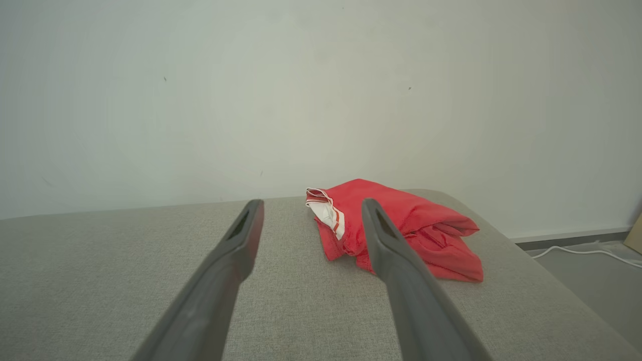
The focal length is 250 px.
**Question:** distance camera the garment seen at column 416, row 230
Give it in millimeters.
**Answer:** 307 millimeters

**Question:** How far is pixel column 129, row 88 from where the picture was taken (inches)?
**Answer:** 21.0 inches

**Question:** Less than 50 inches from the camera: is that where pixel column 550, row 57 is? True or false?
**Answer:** true

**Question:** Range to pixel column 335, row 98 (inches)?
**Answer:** 22.7 inches

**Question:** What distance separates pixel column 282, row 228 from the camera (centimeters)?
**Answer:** 38.7 centimeters

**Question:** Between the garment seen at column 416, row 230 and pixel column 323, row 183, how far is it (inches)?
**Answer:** 14.5 inches

